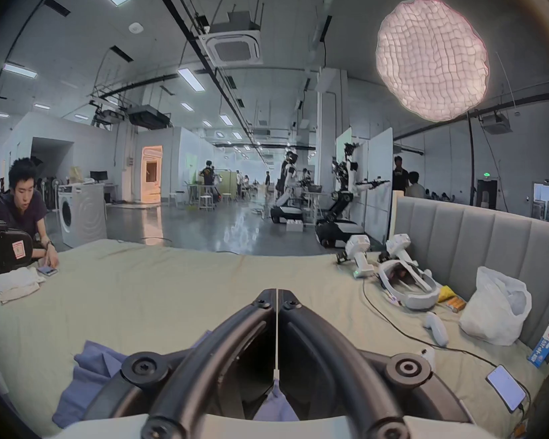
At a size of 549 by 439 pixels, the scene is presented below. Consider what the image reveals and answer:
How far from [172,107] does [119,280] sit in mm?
7547

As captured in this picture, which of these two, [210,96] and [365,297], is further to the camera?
[210,96]

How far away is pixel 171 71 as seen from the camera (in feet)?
12.078

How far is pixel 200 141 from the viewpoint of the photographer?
684.0 centimetres

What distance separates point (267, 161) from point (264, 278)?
6.495 m

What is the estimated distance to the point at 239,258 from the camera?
3.154ft

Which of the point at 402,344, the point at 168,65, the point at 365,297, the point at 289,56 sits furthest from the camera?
the point at 289,56

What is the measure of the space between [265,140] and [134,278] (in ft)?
23.847

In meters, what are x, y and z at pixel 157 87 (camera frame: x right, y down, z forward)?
(-4.203, -4.584, 4.755)

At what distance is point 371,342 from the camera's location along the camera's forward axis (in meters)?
0.391

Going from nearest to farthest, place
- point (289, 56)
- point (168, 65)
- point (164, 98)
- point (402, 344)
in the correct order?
point (402, 344) < point (168, 65) < point (289, 56) < point (164, 98)

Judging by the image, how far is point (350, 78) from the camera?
501.7 cm

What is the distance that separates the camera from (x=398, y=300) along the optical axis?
1.793ft

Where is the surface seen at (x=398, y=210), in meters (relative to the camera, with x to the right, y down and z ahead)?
(0.721, -0.043, 0.954)

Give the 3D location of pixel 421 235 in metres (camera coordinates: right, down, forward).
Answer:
(0.715, 0.087, 0.740)

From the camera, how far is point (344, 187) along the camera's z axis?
2.596 metres

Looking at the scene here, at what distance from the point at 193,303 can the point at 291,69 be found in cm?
686.2

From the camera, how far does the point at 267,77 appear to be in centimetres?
538.5

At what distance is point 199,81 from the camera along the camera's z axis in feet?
11.750

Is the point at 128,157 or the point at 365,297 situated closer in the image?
the point at 365,297

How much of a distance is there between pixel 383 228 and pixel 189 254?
257.7cm

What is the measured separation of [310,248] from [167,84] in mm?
7000

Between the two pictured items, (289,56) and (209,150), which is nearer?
(289,56)
